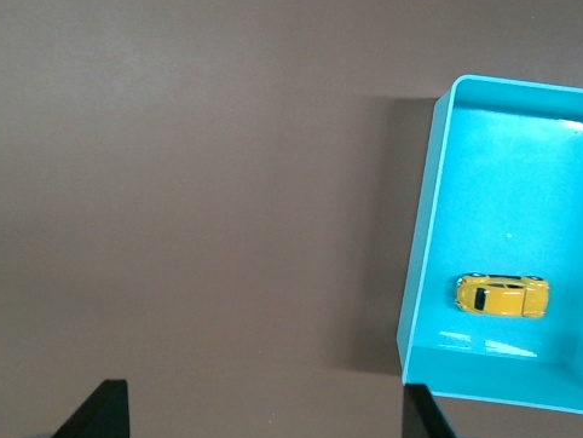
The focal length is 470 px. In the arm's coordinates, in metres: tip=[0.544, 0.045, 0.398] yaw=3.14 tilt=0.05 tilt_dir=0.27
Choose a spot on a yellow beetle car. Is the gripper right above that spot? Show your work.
Yellow beetle car: at (497, 294)
Where the gripper would land: (304, 229)
Error right in the image: about 0.219 m
Error up in the image: about -0.071 m
Image right, in the arm's axes = (cos(yaw), sin(yaw)) = (cos(3.14), sin(3.14)) = (-1.000, 0.002)
Image up, in the arm's axes = (-sin(yaw), cos(yaw)) = (-0.002, -1.000)
Move = error right * image right + error up * image up = 0.219 * (-1.000, 0.002) + (-0.071) * (-0.002, -1.000) = (-0.219, 0.071) m
Goal = tip + move = (0.544, 0.045) + (-0.219, 0.071) = (0.325, 0.116) m
Distance to move = sqrt((-0.219)^2 + 0.071^2) = 0.230 m
Lined up (within 0.02 m)? 0.230 >= 0.02, so no
